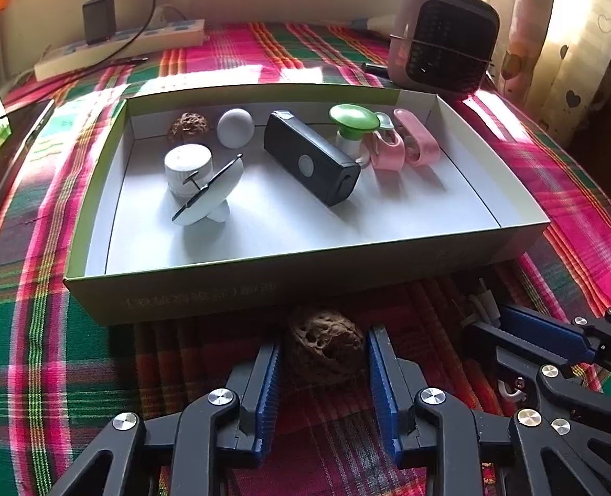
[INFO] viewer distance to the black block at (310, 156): 174 mm
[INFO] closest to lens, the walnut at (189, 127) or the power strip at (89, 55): The walnut
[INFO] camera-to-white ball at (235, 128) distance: 191 mm
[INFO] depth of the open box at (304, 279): 126 mm
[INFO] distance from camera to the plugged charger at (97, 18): 282 mm
